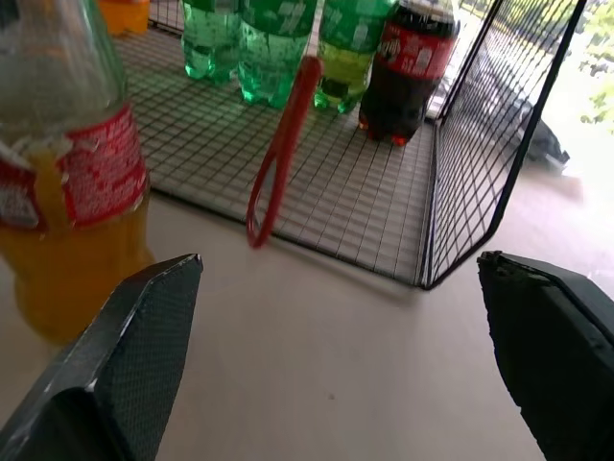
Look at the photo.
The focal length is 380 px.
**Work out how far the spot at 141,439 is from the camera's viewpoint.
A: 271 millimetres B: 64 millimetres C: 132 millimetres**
B: 64 millimetres

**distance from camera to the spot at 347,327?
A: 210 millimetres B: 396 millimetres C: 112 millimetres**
A: 210 millimetres

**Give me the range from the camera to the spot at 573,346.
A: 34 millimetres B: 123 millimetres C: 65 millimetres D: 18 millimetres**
C: 65 millimetres

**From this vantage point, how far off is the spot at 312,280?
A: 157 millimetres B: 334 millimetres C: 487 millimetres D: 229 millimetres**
D: 229 millimetres

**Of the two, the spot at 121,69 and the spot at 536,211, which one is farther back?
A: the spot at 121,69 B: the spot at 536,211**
B: the spot at 536,211

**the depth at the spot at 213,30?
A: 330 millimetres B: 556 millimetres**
A: 330 millimetres

